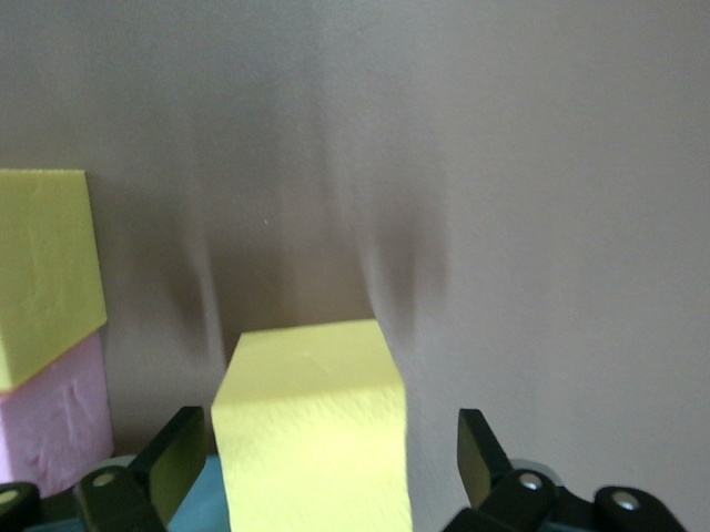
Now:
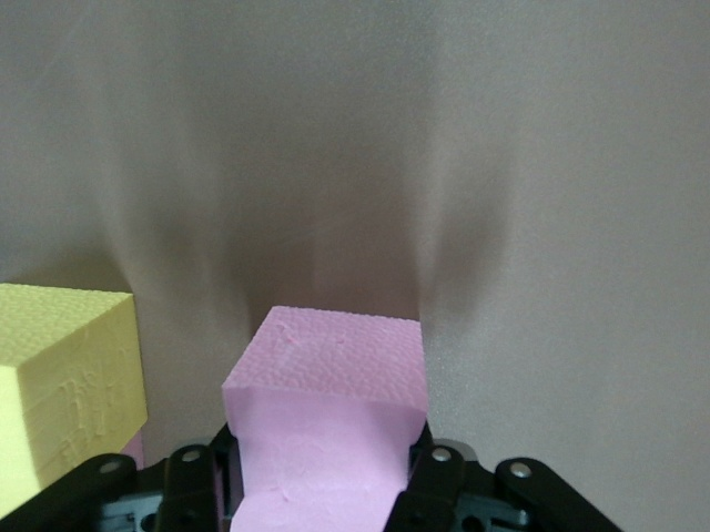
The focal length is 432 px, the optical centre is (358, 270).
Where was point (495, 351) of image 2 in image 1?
[458, 197]
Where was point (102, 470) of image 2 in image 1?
on the gripper
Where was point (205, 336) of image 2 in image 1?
[168, 213]
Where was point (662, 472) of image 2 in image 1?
[616, 304]
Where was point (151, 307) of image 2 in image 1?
[105, 186]
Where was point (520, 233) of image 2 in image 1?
[466, 74]
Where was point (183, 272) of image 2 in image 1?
[140, 141]
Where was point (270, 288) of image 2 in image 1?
[234, 151]
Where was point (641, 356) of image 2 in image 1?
[584, 188]
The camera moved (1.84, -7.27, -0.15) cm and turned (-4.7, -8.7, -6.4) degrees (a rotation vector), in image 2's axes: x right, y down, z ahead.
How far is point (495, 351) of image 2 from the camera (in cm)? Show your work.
In image 1: (458, 197)
Lens distortion: small
Without the rotation = (458, 197) rotated by (4.7, 8.7, 6.4) degrees = (543, 172)
Parallax in y = 172 - 351 = -179 px
Pixels from centre = 172 - 270 = -98 px
Depth = (focal length * move down - pixels from centre * move ahead) / parallax = (432 * (-7.27) - (-98) * (-0.15)) / (-179) = (-3140.64 - 14.7) / (-179) = -3155.34 / (-179) = 17.6 cm
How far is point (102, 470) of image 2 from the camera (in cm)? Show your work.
In image 1: it moves with the camera, so can't triangulate
Depth by eye ≈ 10.5 cm
